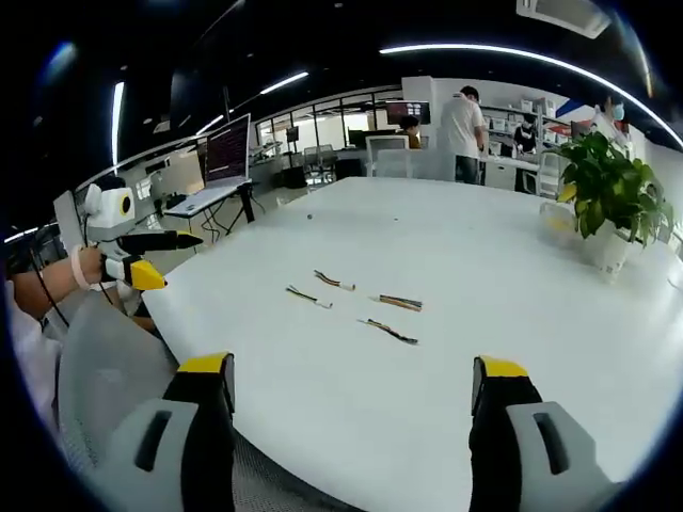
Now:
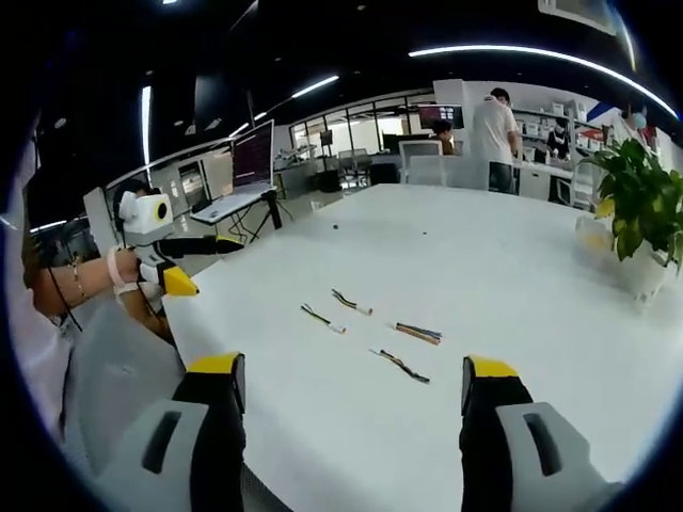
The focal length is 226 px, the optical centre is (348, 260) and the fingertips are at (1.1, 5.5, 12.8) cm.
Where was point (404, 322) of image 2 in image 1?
[387, 294]
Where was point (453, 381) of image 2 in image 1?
[439, 344]
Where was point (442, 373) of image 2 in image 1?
[428, 337]
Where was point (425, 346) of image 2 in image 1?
[408, 313]
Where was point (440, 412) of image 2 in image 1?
[430, 374]
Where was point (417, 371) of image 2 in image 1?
[405, 334]
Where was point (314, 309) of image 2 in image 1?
[299, 289]
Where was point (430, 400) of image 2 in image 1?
[420, 360]
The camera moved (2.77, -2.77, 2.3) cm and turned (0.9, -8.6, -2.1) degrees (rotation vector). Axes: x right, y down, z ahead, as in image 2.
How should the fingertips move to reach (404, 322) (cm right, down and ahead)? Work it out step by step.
Match in image 1: (387, 294)
Lens distortion: too large to triangulate
Depth by eye ≈ 31.7 cm
Right of the camera ≈ 8.2 cm
Down from the camera ≈ 9.1 cm
From the fingertips = (right, down, depth) - fingertips = (8.2, 9.1, 31.7) - (1.1, 5.5, 12.8) = (7.1, 3.6, 18.9) cm
Between the fingers? no
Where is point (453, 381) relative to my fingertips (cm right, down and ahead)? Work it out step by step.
Match in image 1: (439, 344)
Lens distortion: too large to triangulate
Depth by eye ≈ 21.5 cm
Right of the camera ≈ 12.1 cm
Down from the camera ≈ 14.1 cm
From the fingertips = (right, down, depth) - fingertips = (12.1, 14.1, 21.5) - (1.1, 5.5, 12.8) = (11.0, 8.6, 8.7) cm
Between the fingers? no
